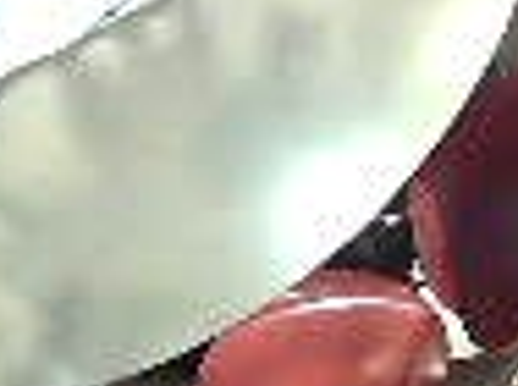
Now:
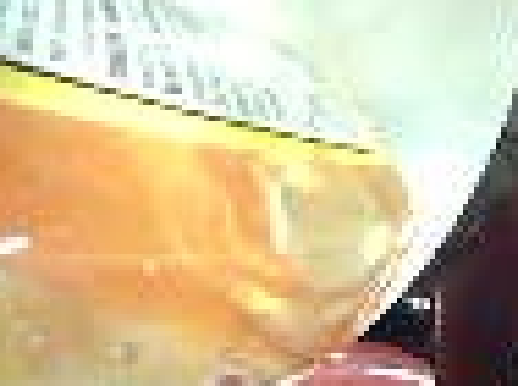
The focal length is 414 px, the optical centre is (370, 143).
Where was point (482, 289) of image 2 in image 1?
[483, 164]
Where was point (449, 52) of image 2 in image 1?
out of view
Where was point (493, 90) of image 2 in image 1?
out of view
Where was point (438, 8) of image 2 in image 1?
out of view
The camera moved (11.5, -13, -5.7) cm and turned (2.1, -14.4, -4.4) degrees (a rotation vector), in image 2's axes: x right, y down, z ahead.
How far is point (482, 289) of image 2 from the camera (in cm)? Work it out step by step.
In image 1: (483, 164)
Lens distortion: too large to triangulate
Depth by eye ≈ 51.3 cm
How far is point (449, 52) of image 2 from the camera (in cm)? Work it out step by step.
In image 1: out of view, so can't triangulate
Depth by eye ≈ 30.6 cm
